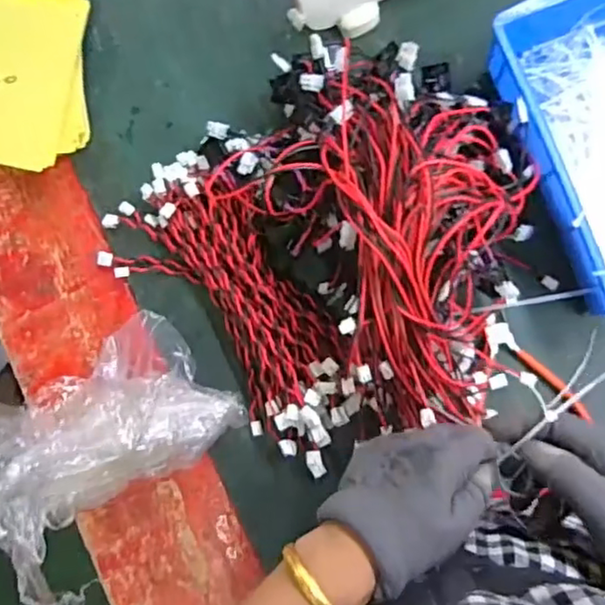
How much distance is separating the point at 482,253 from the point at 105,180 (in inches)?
15.90

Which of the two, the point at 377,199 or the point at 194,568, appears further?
the point at 194,568

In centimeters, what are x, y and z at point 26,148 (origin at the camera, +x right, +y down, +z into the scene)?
(-29.9, -16.7, 68.1)

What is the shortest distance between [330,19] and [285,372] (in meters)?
0.362

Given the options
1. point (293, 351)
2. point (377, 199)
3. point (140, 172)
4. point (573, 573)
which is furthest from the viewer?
point (140, 172)

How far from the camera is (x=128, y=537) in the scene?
650 millimetres

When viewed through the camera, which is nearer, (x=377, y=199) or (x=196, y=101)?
(x=377, y=199)

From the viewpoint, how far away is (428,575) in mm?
396

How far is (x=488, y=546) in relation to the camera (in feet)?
1.339

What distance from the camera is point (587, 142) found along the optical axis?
57.5cm

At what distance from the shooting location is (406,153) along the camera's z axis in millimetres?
508

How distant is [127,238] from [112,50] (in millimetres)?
217

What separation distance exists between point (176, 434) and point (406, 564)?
0.250m

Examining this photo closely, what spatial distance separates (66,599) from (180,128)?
0.482m

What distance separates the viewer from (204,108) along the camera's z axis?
2.257 ft

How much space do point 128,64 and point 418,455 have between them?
54.6cm

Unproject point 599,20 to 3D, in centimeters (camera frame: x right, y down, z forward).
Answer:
(28.7, -27.3, 60.7)

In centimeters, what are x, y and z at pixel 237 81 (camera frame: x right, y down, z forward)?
(-7.1, -24.2, 68.7)

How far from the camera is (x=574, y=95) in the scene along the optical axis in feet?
1.939

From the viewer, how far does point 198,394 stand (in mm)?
566

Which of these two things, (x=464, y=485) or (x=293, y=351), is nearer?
(x=464, y=485)

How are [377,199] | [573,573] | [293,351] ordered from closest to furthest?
1. [573,573]
2. [377,199]
3. [293,351]

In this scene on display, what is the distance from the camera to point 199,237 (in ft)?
2.090
